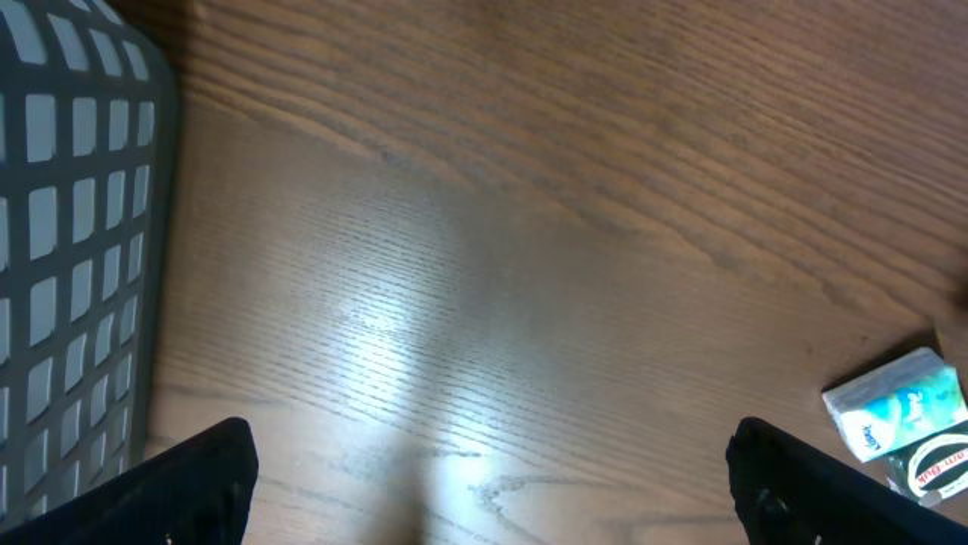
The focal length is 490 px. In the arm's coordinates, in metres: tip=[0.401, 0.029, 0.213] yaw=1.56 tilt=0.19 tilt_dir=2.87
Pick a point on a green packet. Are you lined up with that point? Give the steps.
Green packet: at (896, 406)
Going straight down, the gripper lands at: (467, 234)
Gap right in the picture ~ 0.286 m
Gap up in the picture ~ -0.111 m
Picture right, in the arm's axes = (cos(yaw), sin(yaw)) = (cos(1.56), sin(1.56)) = (0.011, 1.000)
Picture up, in the arm's axes = (-sin(yaw), cos(yaw)) = (-1.000, 0.011)
Move = gap right * picture right + gap up * picture up = 0.286 * (0.011, 1.000) + (-0.111) * (-1.000, 0.011) = (0.114, 0.285) m
New position = tip + move = (0.401, 0.029) + (0.114, 0.285) = (0.515, 0.314) m
Length of the move = sqrt(0.114**2 + 0.285**2) = 0.307 m
Lined up (within 0.02 m)? 0.307 >= 0.02, so no
